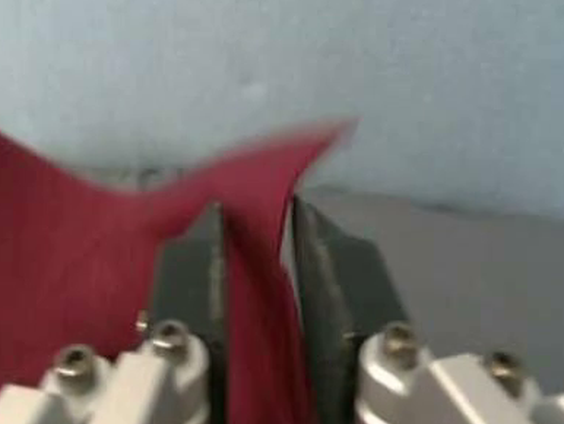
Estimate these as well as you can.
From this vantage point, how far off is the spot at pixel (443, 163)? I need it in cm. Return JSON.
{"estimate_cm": 40.1}
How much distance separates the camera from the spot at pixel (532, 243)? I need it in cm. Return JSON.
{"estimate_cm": 39.3}
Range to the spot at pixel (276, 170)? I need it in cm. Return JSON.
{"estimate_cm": 13.9}
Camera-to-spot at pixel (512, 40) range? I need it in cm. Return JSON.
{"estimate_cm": 33.9}
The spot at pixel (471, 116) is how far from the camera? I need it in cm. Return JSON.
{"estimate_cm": 37.4}
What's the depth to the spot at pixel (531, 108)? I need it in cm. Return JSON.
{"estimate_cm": 36.0}
